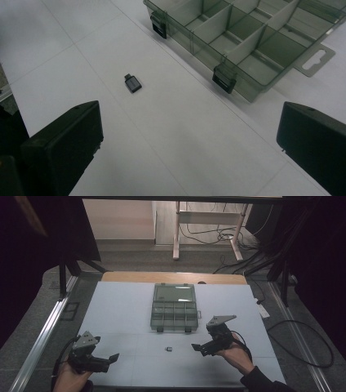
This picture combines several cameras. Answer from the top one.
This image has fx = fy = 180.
1. Which is further into the scene, the point at (278, 43) or the point at (61, 83)?
The point at (61, 83).
2. Which is further into the scene, the point at (194, 8) or the point at (303, 76)?
The point at (194, 8).
3. Which is further into the scene, the point at (8, 77) or the point at (288, 67)?
The point at (8, 77).
4. what depth is the point at (256, 91) at
Answer in cm. A rough figure will do.
Around 17cm.
5. Let me check the distance from the point at (61, 83) to the point at (303, 76). Answer in cm. A rough figure will do.
Around 31cm.
